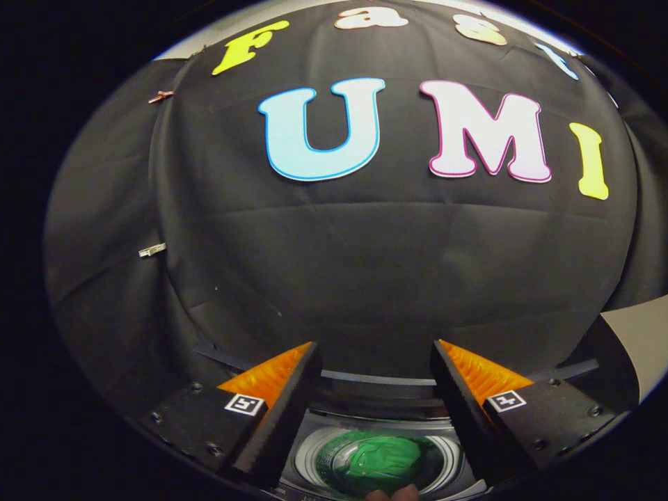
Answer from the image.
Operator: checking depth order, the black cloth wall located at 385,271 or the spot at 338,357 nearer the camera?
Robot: black cloth wall located at 385,271
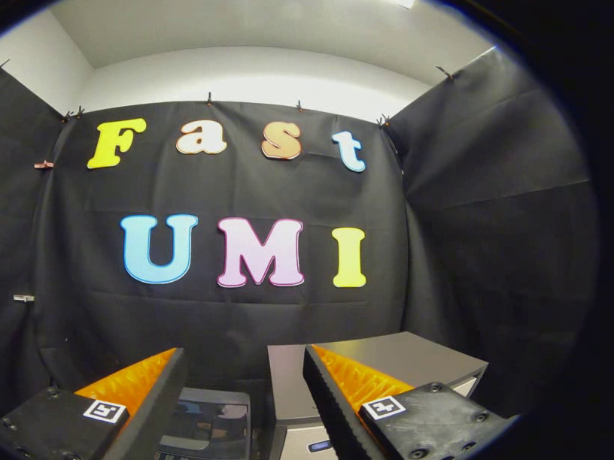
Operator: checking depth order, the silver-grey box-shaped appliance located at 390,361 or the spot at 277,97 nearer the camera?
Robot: silver-grey box-shaped appliance located at 390,361
